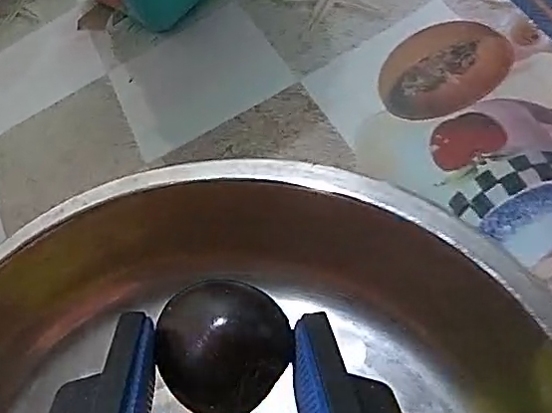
[request] Of the two sideways gaps around the steel bowl at (532, 293), is the gap to the left border the larger one? Return JSON.
[reply] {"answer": "yes"}
[request] If I poke the steel bowl at (532, 293) on its left side, will it slide toward the centre of the photo? Return JSON.
[reply] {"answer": "no"}
